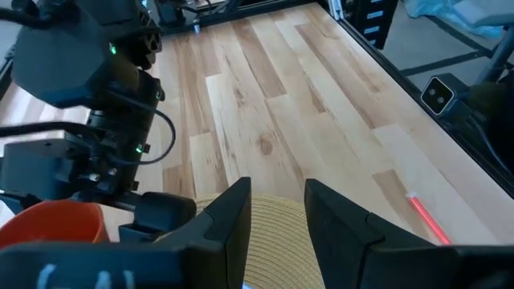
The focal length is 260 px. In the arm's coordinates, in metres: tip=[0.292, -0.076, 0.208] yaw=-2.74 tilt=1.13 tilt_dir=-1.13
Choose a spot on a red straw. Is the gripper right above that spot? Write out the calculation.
Red straw: at (430, 221)
Where the gripper would land: below the picture
Gap right in the picture ≈ 0.168 m
Gap up in the picture ≈ 0.084 m
Picture right, in the arm's axes = (cos(yaw), sin(yaw)) = (cos(-2.74), sin(-2.74)) = (-0.920, -0.391)
Picture up, in the arm's axes = (-sin(yaw), cos(yaw)) = (0.391, -0.920)
Move = gap right × picture right + gap up × picture up = 0.168 × (-0.920, -0.391) + 0.084 × (0.391, -0.920) = (-0.122, -0.143) m
Target = tip + move = (0.292, -0.076) + (-0.122, -0.143) = (0.170, -0.219) m
Distance to move = √((-0.122)² + (-0.143)²) = 0.188 m
Lined up (within 0.02 m)? 0.188 ≥ 0.02, so no
